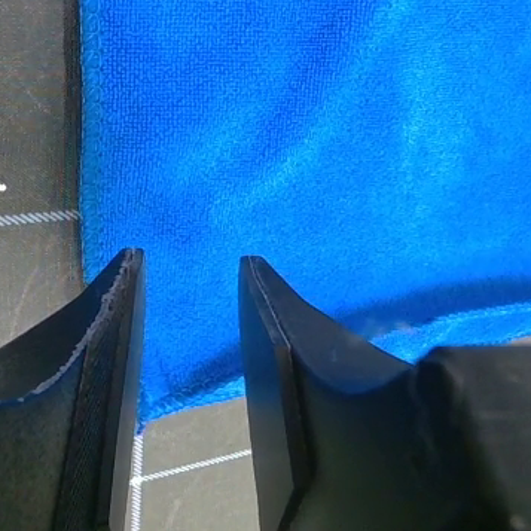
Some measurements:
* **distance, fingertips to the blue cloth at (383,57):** 9 cm
